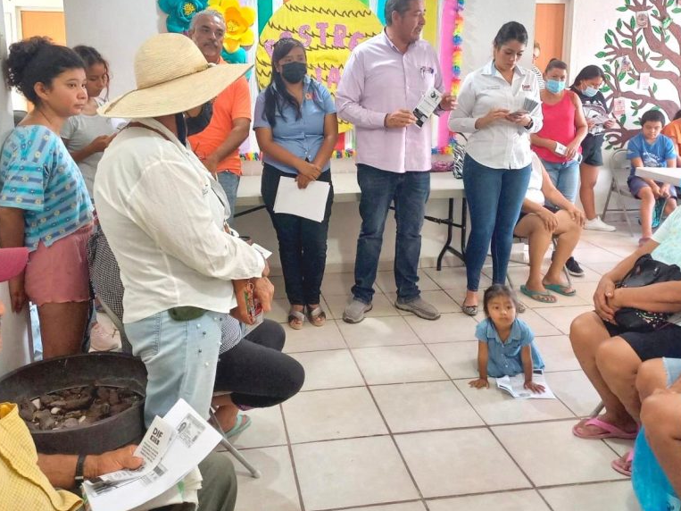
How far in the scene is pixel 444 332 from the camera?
11.9ft

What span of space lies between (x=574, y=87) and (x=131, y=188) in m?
5.10

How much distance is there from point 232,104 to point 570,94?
2667 millimetres

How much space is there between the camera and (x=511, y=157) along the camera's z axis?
3.64 meters

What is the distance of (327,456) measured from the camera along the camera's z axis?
2.43m

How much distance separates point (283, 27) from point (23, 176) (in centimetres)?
275

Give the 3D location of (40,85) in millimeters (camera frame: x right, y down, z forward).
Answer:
(-928, -526, 2009)

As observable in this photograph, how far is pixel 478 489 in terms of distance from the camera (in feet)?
7.33

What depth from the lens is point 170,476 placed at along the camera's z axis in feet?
4.70

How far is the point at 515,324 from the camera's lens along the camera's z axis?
2942mm

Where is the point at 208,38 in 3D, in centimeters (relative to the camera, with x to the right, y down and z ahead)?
(-69, -113, 338)

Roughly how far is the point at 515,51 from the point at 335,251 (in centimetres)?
191

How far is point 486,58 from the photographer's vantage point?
4620mm

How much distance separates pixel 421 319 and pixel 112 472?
2.55 metres

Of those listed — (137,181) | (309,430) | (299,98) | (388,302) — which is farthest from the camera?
(388,302)

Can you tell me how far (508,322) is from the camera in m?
2.93

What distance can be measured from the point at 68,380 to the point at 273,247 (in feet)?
9.02

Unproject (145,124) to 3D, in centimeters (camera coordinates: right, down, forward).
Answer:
(-50, -34, 167)

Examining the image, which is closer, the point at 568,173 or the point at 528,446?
the point at 528,446

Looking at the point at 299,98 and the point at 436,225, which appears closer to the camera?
the point at 299,98

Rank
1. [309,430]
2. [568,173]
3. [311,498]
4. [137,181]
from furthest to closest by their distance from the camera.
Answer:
[568,173] > [309,430] > [311,498] > [137,181]

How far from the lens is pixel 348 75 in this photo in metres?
3.58

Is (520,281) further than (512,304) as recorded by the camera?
Yes
